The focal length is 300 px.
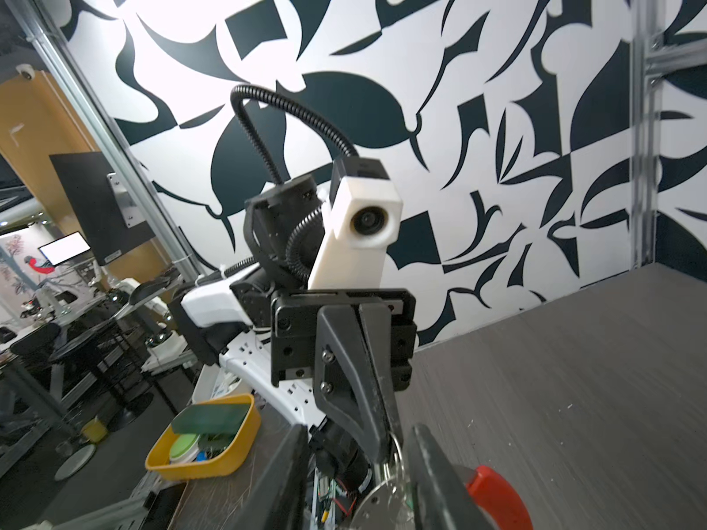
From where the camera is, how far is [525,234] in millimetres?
710

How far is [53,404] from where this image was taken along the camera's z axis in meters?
2.375

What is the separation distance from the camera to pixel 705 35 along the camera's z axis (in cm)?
48.8

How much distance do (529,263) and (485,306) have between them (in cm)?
14.8

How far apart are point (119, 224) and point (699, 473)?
3.466 feet

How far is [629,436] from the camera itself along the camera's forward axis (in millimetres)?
419

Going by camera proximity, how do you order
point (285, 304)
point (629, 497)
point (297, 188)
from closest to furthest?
point (285, 304) → point (297, 188) → point (629, 497)

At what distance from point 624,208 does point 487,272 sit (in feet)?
1.125

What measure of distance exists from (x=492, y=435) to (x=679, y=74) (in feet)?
2.310

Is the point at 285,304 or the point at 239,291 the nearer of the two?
the point at 285,304

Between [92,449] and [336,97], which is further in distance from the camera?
[92,449]

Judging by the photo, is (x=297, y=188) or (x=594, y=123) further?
(x=594, y=123)

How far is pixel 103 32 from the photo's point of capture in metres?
0.537

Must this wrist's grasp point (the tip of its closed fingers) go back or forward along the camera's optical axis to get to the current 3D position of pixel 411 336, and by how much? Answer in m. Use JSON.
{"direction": "forward", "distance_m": 0.123}

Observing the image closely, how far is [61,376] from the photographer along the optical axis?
2.559 metres

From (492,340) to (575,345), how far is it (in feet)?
0.505

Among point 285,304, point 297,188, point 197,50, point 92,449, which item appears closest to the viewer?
point 285,304

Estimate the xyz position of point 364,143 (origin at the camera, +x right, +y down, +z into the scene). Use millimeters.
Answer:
(23, -236, 621)

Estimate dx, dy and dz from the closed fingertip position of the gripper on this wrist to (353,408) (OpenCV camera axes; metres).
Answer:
(-0.001, 0.025, 0.074)

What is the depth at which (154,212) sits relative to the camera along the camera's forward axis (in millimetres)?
634

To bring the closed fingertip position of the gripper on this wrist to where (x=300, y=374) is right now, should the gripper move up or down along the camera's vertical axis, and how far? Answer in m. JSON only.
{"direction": "down", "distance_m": 0.021}

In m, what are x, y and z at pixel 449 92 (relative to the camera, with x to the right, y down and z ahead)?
(0.192, -0.322, 0.593)

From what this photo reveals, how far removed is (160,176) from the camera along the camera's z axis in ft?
2.048

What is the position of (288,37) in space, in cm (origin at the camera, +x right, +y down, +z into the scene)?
(-11.8, -39.0, 55.1)

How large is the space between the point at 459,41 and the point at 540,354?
0.593m

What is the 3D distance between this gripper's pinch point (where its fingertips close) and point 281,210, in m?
0.179

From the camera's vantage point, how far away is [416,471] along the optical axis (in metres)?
0.084
